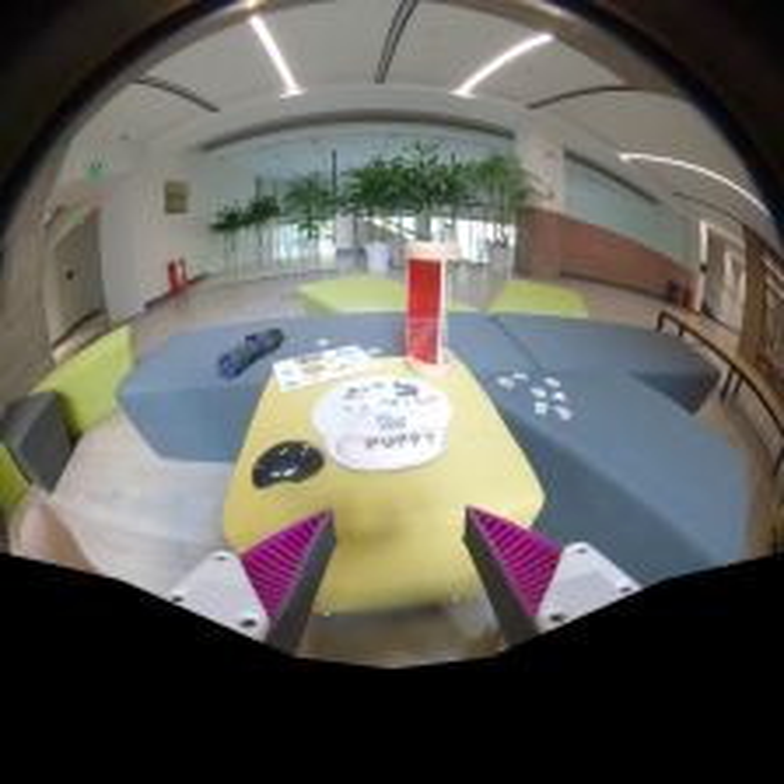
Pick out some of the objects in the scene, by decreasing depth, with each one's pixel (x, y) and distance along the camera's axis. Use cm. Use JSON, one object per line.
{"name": "green potted plant", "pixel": [309, 204], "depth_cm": 520.8}
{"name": "green potted plant", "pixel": [260, 211], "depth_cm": 510.8}
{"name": "green potted plant", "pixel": [229, 222], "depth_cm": 502.8}
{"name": "red fire extinguisher", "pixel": [176, 271], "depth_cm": 399.1}
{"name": "green potted plant", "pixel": [502, 183], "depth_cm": 341.5}
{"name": "green potted plant", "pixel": [376, 190], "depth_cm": 330.9}
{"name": "lime green bench", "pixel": [519, 295], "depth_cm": 140.5}
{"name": "lime green bench", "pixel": [344, 295], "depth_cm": 133.9}
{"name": "white puppy placemat", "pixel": [376, 421], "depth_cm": 47.3}
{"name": "black computer mouse", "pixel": [288, 460], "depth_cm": 36.8}

